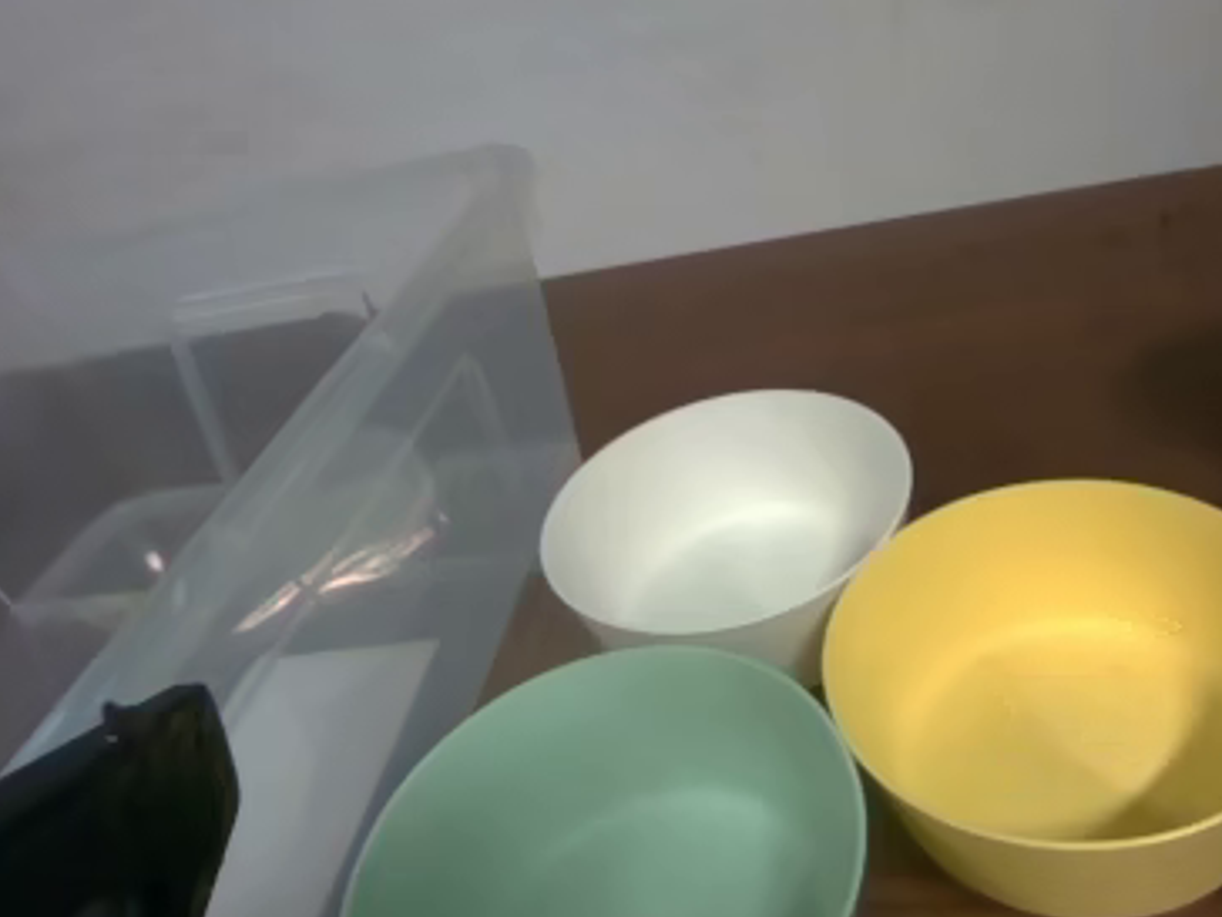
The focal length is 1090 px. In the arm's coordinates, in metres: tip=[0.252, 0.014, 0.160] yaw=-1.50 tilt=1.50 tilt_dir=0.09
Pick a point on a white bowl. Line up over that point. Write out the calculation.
White bowl: at (720, 518)
Where the gripper would land: below the image
Offset right in the image ≈ -0.053 m
Offset up in the image ≈ 0.256 m
Image right, in the arm's axes = (cos(yaw), sin(yaw)) = (cos(-1.50), sin(-1.50)) = (0.071, -0.997)
Image up, in the arm's axes = (-sin(yaw), cos(yaw)) = (0.997, 0.071)
Move = offset right × image right + offset up × image up = -0.053 × (0.071, -0.997) + 0.256 × (0.997, 0.071) = (0.251, 0.071) m
New position = tip + move = (0.252, 0.014) + (0.251, 0.071) = (0.503, 0.085) m
Distance to move = √(0.251² + 0.071²) = 0.261 m
Lined up to begin with (within 0.02 m)? 0.261 ≥ 0.02, so no
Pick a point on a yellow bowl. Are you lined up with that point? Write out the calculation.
Yellow bowl: at (1079, 653)
Where the gripper would land: below the image
Offset right in the image ≈ 0.057 m
Offset up in the image ≈ 0.168 m
Image right, in the arm's axes = (cos(yaw), sin(yaw)) = (cos(-1.50), sin(-1.50)) = (0.071, -0.997)
Image up, in the arm's axes = (-sin(yaw), cos(yaw)) = (0.997, 0.071)
Move = offset right × image right + offset up × image up = 0.057 × (0.071, -0.997) + 0.168 × (0.997, 0.071) = (0.172, -0.045) m
New position = tip + move = (0.252, 0.014) + (0.172, -0.045) = (0.424, -0.031) m
Distance to move = √(0.172² + (-0.045)²) = 0.178 m
Lined up (within 0.02 m)? 0.178 ≥ 0.02, so no
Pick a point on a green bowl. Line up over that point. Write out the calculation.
Green bowl: at (632, 817)
Where the gripper would land: below the image
Offset right in the image ≈ -0.073 m
Offset up in the image ≈ 0.131 m
Image right, in the arm's axes = (cos(yaw), sin(yaw)) = (cos(-1.50), sin(-1.50)) = (0.071, -0.997)
Image up, in the arm's axes = (-sin(yaw), cos(yaw)) = (0.997, 0.071)
Move = offset right × image right + offset up × image up = -0.073 × (0.071, -0.997) + 0.131 × (0.997, 0.071) = (0.125, 0.082) m
New position = tip + move = (0.252, 0.014) + (0.125, 0.082) = (0.377, 0.096) m
Distance to move = √(0.125² + 0.082²) = 0.149 m
Lined up to begin with (within 0.02 m)? 0.149 ≥ 0.02, so no
